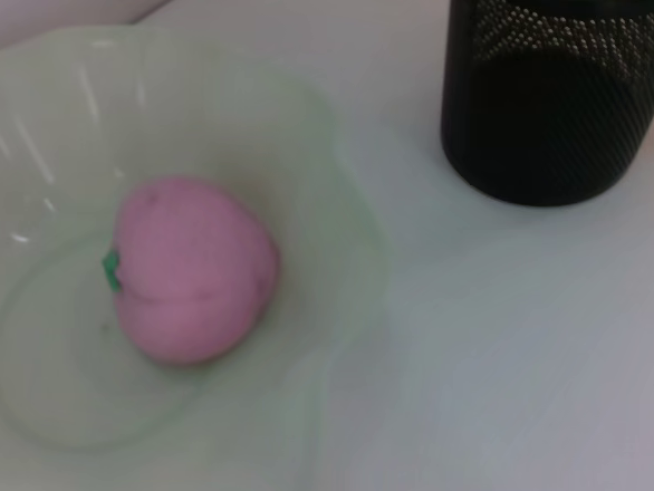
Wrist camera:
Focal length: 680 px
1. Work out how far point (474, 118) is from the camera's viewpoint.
roughly 24.9 cm
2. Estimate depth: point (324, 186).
roughly 23.3 cm
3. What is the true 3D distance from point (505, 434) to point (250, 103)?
roughly 14.8 cm
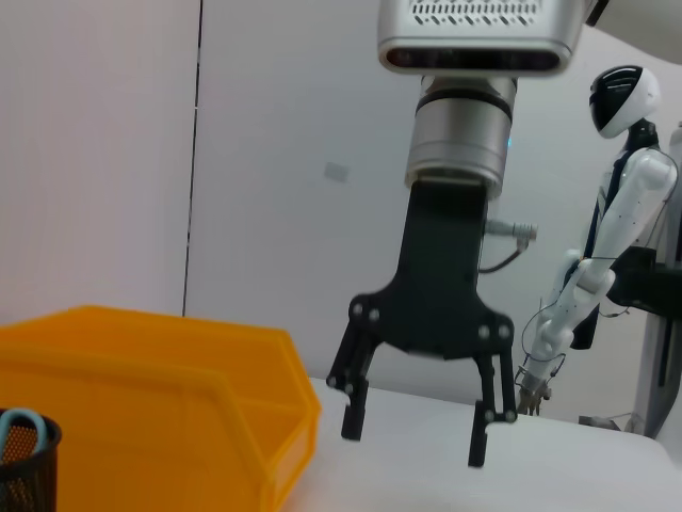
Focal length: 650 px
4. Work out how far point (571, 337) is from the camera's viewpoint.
roughly 182.0 cm
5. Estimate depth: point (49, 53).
roughly 59.6 cm
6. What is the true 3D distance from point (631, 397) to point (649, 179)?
roughly 92.3 cm
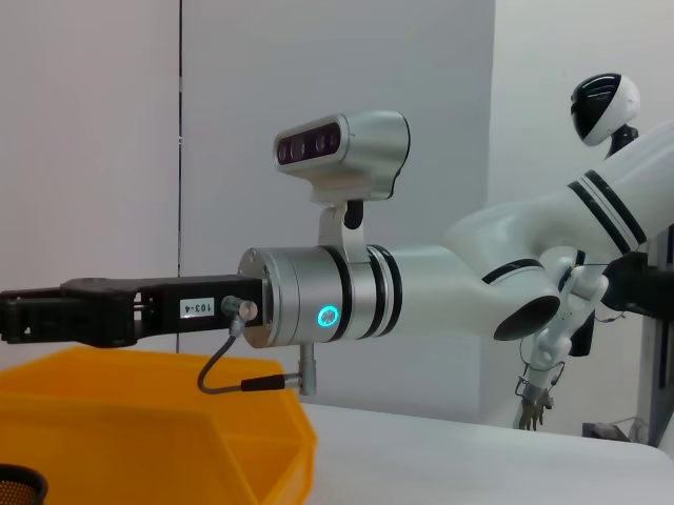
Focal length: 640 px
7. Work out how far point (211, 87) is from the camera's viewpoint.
roughly 84.2 cm
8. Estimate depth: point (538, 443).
roughly 68.3 cm
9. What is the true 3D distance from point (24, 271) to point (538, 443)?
roughly 54.0 cm
